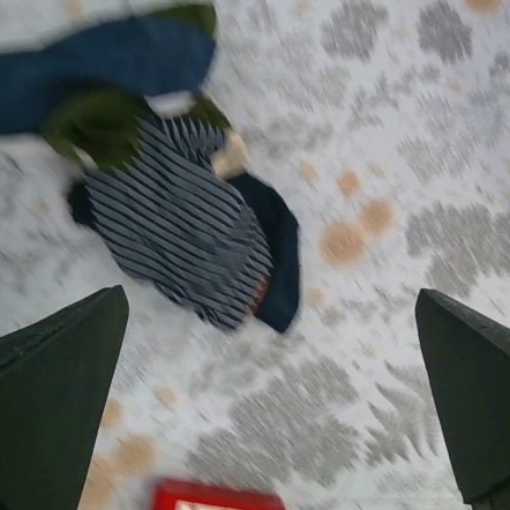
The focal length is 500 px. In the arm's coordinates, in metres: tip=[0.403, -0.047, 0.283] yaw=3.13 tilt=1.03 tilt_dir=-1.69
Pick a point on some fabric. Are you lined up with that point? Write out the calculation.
Fabric: at (139, 53)
Spot straight below the gripper: (224, 308)
Gap right in the image ≈ -0.061 m
Gap up in the image ≈ 0.165 m
Image right, in the arm's axes = (cos(yaw), sin(yaw)) = (cos(3.13), sin(3.13)) = (-1.000, 0.012)
Image up, in the arm's axes = (-sin(yaw), cos(yaw)) = (-0.012, -1.000)
Move = gap right × image right + gap up × image up = -0.061 × (-1.000, 0.012) + 0.165 × (-0.012, -1.000) = (0.059, -0.166) m
Target = tip + move = (0.403, -0.047) + (0.059, -0.166) = (0.462, -0.213) m
Distance to move = √(0.059² + (-0.166)²) = 0.176 m
Lined up (within 0.02 m)? 0.176 ≥ 0.02, so no
